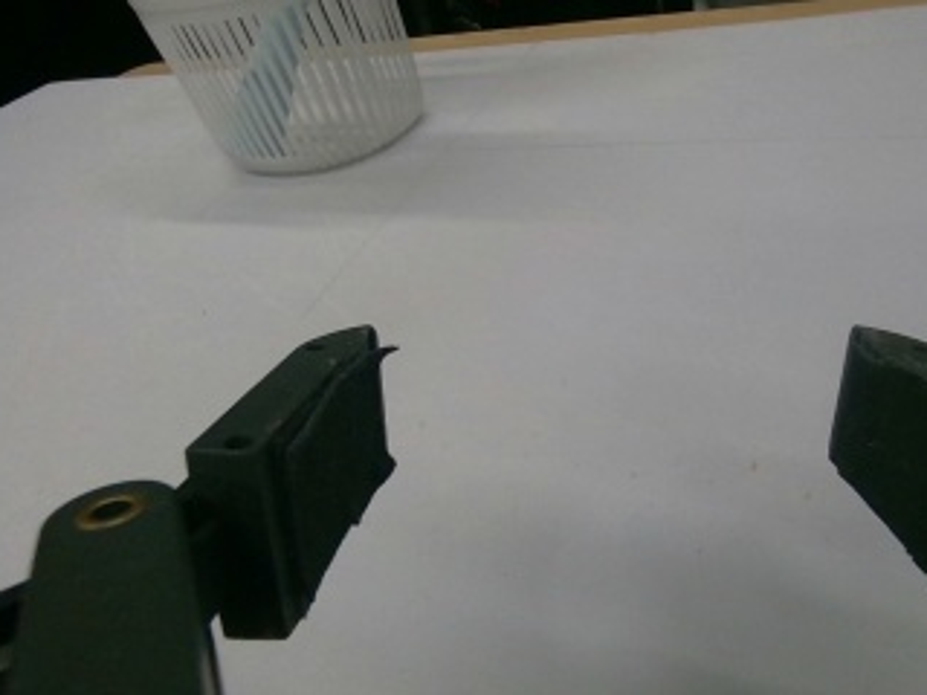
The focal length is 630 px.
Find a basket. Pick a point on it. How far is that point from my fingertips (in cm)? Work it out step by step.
Where the fingertips would meet: at (607, 383), depth ≈ 11.2 cm
Basket: at (288, 79), depth ≈ 29.9 cm
Ahead = object depth - fingertip depth = 29.9 - 11.2 = 18.7 cm
Right of the fingertips ≈ -13.8 cm
Down from the fingertips ≈ -13.4 cm
Straight-line distance = √(ahead² + right² + down²) = √(18.7² + (-13.8)² + (-13.4)²) = 26.8 cm
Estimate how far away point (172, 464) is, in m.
0.200
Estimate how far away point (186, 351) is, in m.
0.242
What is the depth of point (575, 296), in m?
0.223
